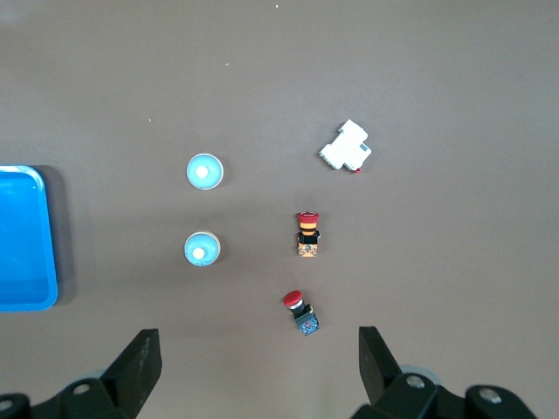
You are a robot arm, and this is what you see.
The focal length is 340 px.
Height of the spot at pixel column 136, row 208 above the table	0.0 centimetres
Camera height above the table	61.6 centimetres
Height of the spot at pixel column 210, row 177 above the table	4.1 centimetres
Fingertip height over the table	46.1 centimetres
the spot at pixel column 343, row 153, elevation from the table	3.3 centimetres
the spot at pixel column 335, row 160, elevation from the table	3.3 centimetres
